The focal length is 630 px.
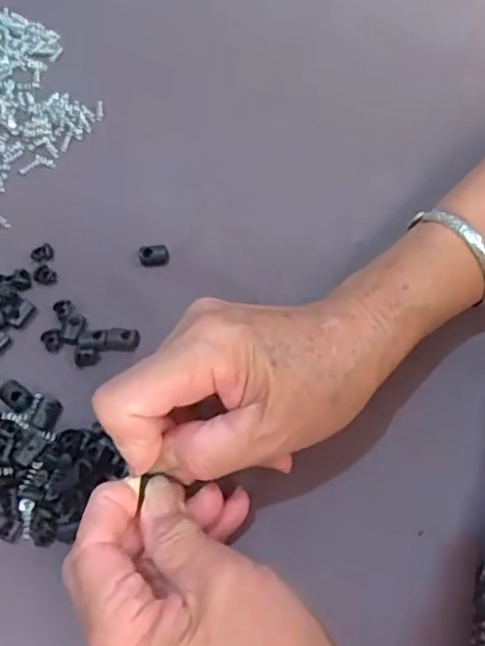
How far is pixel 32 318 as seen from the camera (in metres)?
0.36

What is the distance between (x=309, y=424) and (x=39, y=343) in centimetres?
16.8

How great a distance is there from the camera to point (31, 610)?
1.058 ft

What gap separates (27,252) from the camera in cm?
38.0

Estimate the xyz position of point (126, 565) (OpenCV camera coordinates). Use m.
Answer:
(-0.041, 0.090, 0.251)

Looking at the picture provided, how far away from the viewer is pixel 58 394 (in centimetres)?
34.3

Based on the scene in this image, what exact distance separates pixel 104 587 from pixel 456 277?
0.619 ft

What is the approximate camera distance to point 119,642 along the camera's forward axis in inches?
9.06

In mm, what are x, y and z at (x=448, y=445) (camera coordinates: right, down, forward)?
(101, 59, 299)

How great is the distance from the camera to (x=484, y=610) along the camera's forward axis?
0.30 m

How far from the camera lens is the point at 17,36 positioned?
1.494 ft

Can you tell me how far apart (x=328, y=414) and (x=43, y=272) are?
195 millimetres

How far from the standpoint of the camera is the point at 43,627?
1.057 feet

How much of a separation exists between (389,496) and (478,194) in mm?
151

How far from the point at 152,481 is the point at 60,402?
84 millimetres

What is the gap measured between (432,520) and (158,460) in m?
0.13

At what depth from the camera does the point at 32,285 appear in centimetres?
36.9

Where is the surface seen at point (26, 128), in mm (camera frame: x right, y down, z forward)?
(-134, -126, 420)
